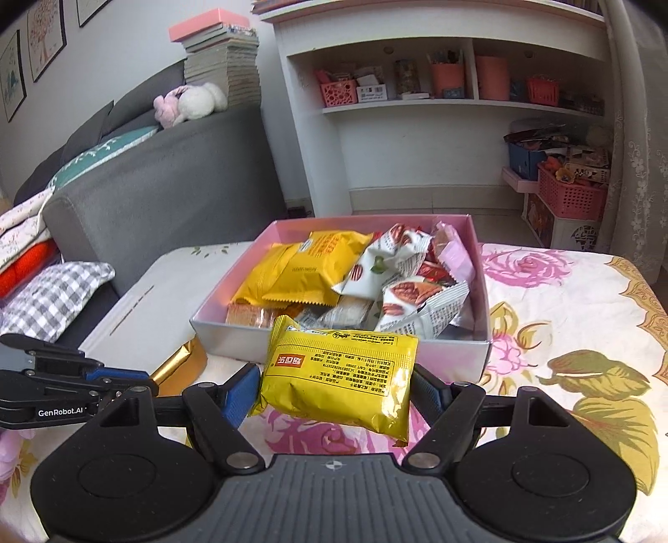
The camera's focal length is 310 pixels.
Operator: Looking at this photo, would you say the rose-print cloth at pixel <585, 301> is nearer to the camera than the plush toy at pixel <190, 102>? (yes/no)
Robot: Yes.
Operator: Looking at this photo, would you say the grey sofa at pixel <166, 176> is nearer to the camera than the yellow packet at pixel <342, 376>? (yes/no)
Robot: No.
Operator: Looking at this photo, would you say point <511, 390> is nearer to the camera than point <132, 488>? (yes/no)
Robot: No.
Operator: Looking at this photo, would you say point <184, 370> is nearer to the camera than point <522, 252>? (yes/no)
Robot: Yes.
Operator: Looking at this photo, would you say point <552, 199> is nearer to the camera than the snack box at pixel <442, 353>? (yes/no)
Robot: No.
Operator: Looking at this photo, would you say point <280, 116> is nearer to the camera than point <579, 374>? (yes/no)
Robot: No.
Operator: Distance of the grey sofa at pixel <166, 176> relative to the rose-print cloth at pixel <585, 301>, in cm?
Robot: Approximately 78.1 cm.
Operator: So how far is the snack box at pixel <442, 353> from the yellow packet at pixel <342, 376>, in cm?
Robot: Approximately 10.4 cm.
